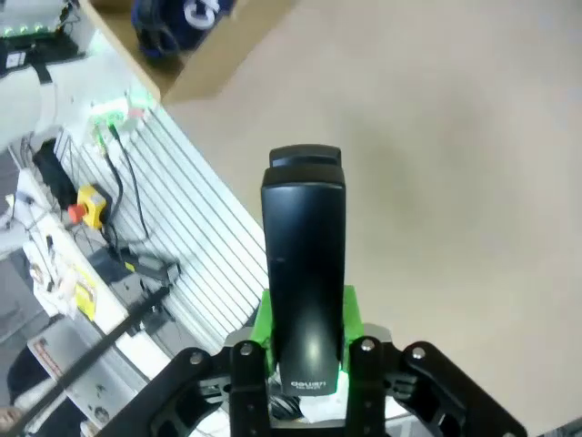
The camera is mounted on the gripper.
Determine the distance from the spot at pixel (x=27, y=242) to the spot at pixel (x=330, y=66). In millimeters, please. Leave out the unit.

967

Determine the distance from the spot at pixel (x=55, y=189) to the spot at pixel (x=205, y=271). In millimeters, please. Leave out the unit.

540

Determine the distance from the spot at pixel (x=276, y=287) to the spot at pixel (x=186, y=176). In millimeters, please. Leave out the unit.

523

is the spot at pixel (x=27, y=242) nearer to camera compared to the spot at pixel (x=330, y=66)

Nope.

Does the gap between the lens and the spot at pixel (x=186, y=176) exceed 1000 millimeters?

Nope.

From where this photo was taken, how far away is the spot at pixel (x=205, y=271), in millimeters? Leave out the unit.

662

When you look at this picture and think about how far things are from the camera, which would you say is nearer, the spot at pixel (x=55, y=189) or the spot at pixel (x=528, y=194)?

spot at pixel (x=528, y=194)

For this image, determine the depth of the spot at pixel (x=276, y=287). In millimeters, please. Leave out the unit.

113

